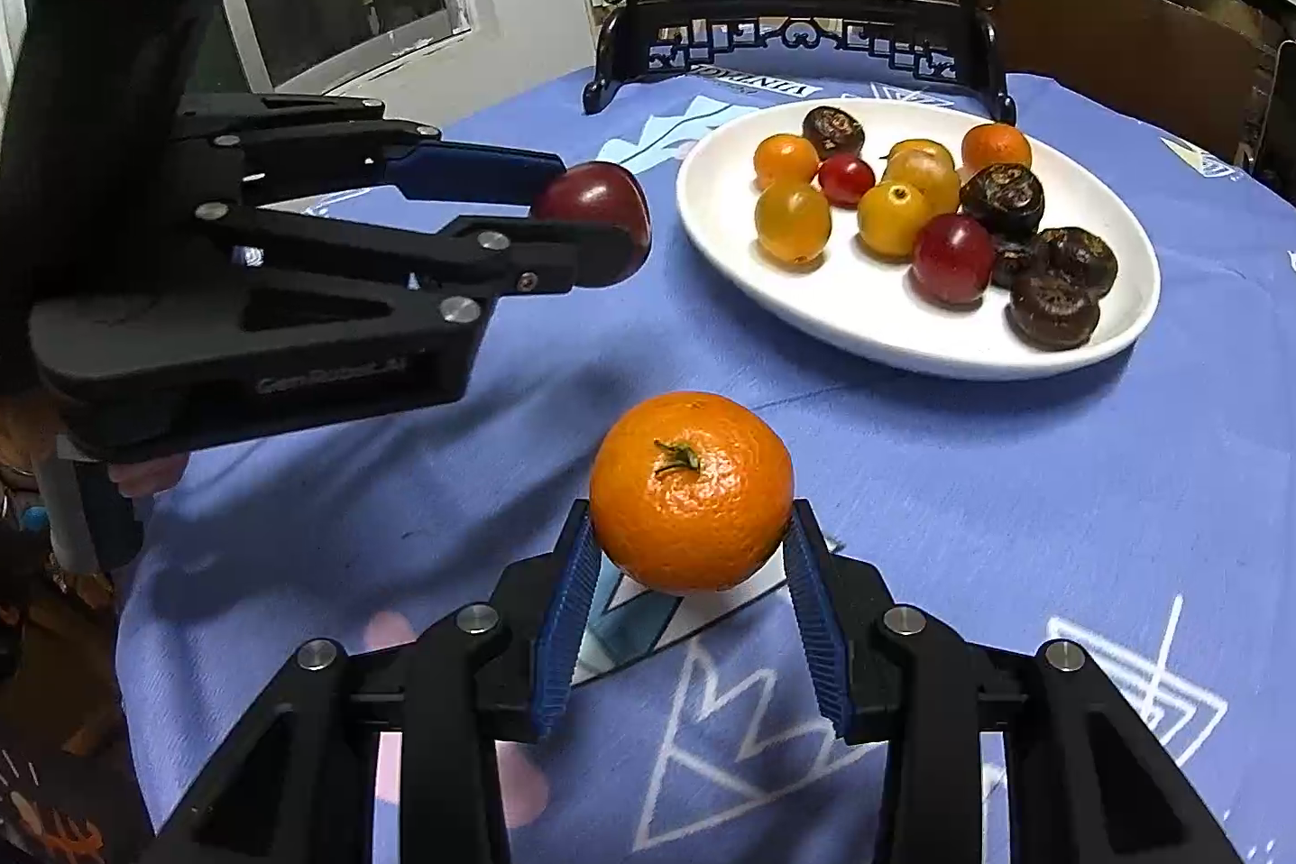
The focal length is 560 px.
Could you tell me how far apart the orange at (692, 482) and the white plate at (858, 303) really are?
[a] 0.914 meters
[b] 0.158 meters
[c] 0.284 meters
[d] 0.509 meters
[b] 0.158 meters

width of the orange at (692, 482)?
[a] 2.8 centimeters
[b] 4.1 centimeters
[b] 4.1 centimeters

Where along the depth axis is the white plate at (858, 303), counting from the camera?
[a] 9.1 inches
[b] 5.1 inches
[a] 9.1 inches

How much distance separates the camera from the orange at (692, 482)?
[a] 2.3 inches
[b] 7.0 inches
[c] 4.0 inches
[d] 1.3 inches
[c] 4.0 inches

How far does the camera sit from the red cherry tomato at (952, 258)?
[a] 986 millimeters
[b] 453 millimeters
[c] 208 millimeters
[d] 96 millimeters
[c] 208 millimeters

